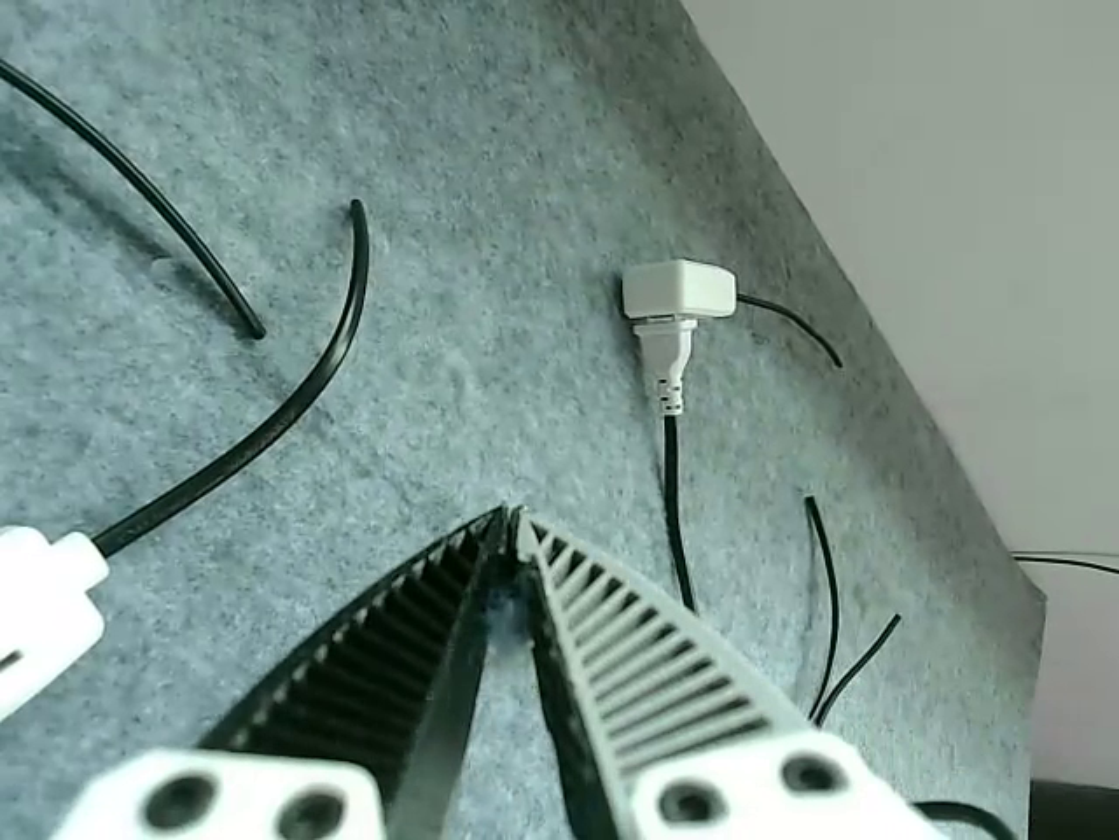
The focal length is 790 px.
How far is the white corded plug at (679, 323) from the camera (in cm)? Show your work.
Physical span ≈ 6.2 cm
Opposite edges: (679, 259), (679, 413)
Span in the image = 413 - 259 = 154 px
Distance = focal length × physical span / span in the image = 790 × 6.2 / 154 = 31.8 cm
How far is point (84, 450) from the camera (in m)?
0.17
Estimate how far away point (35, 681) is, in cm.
14.5
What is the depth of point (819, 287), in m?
0.46
